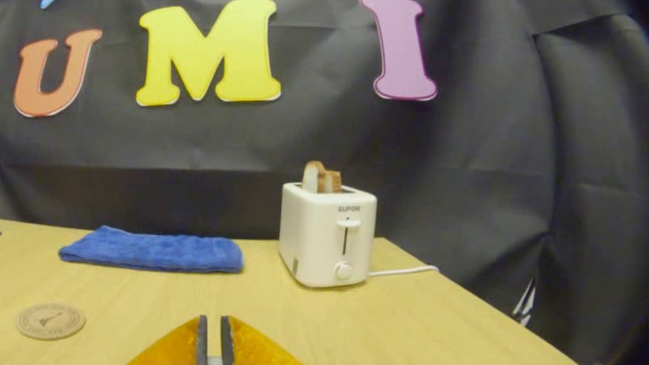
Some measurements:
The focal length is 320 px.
<question>Point to a folded blue cloth, then give the depth in meters.</question>
<answer>(151, 250), 0.480 metres</answer>
<question>distance camera the round coaster at (50, 321)</question>
<answer>0.213 metres.</answer>
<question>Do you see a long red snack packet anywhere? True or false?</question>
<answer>False.</answer>
